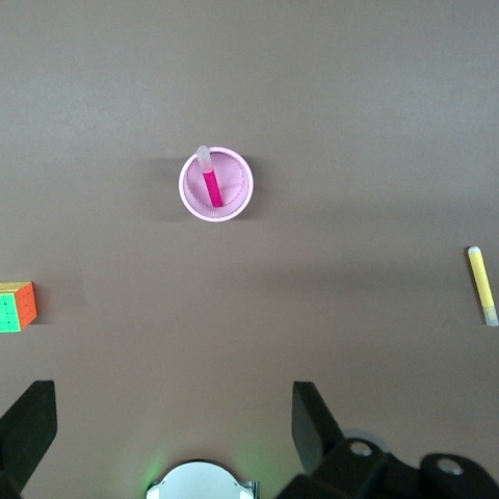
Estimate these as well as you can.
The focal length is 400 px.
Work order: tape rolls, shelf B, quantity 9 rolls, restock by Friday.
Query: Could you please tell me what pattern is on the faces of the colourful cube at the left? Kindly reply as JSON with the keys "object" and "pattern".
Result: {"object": "colourful cube", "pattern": "grid of squares"}
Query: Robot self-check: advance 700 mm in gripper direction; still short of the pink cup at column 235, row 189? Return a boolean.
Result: false
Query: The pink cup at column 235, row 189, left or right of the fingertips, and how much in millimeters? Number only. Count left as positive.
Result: -61
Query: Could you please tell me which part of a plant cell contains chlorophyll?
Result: The chloroplasts.
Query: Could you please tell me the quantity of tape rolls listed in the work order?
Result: The work order lists 9 rolls of tape.
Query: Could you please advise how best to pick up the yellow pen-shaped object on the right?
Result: Grip across its narrow middle, gently.
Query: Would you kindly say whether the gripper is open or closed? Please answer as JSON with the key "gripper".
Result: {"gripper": "open"}
